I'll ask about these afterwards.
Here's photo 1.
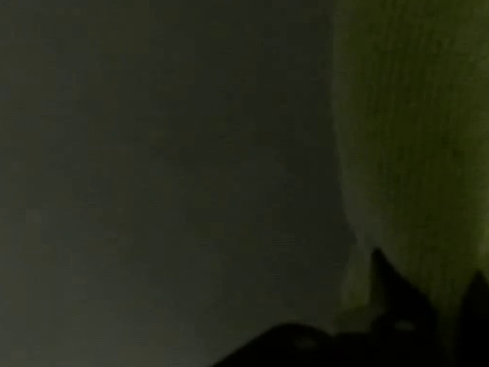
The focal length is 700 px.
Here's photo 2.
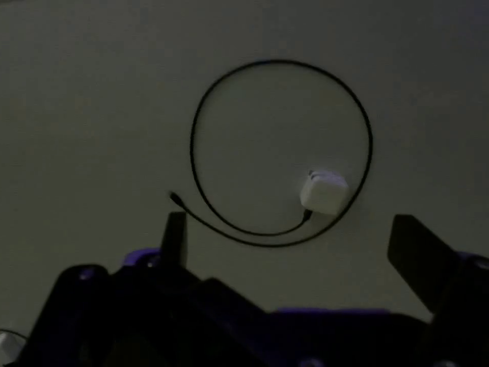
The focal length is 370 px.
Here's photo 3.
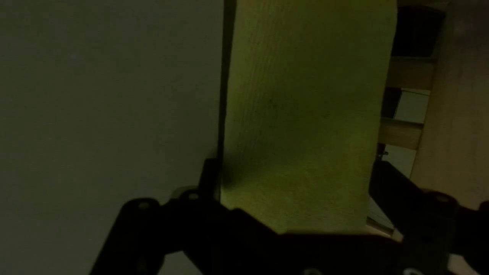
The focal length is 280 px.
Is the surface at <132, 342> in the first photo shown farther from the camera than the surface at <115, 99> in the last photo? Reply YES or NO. YES.
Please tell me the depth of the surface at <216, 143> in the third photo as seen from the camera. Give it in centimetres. 15.4
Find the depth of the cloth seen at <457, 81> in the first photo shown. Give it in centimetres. 14.9
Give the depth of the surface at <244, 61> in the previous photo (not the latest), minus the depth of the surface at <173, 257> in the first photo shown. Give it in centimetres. 19.9
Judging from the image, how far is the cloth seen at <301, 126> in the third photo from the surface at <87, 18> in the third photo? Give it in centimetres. 10.9
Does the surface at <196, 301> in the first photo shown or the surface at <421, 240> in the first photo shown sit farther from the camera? surface at <196, 301> in the first photo shown
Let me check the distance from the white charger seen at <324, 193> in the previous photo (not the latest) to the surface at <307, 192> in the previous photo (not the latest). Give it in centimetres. 2.1
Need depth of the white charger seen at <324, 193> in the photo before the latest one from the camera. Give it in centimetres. 44.7
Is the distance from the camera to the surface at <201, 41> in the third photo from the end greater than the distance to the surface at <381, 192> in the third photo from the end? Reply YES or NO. YES.
